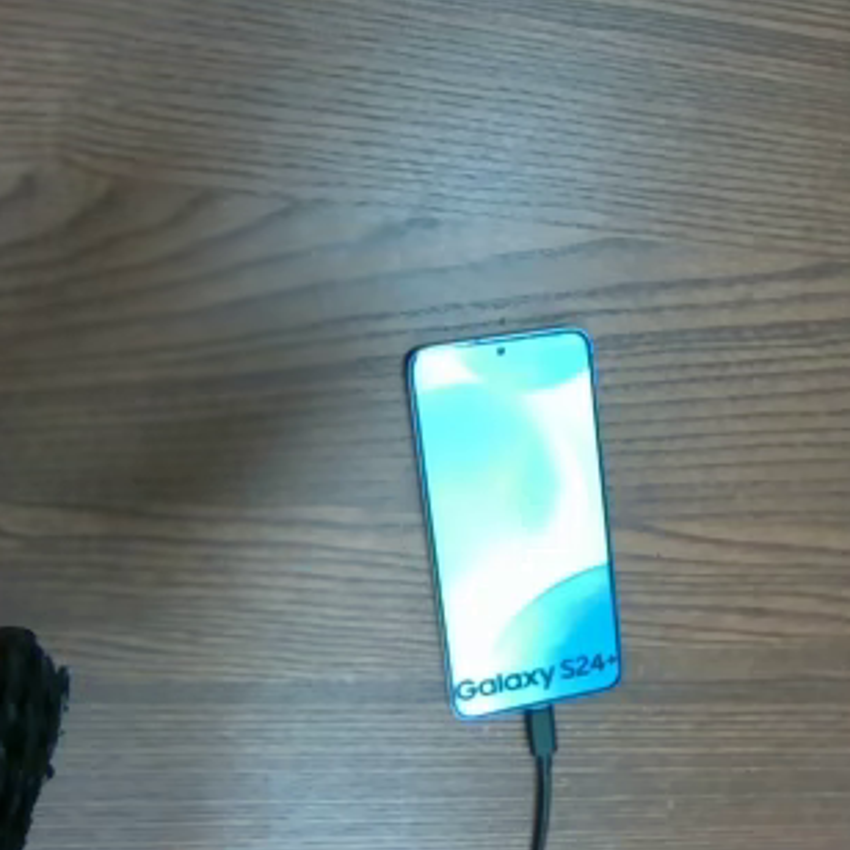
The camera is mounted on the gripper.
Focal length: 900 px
- the phone at pixel column 503, row 404 depth (cm): 36.2
- the phone at pixel column 503, row 404 physical width (cm): 7.4
- est. length of the phone at pixel column 503, row 404 (cm): 15.7
